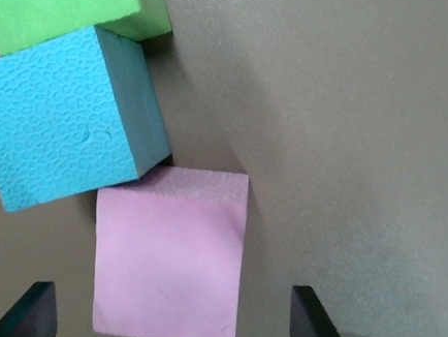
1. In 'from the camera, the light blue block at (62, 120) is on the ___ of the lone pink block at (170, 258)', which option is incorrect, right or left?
Right.
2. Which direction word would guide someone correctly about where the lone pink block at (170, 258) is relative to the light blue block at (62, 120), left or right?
Right.
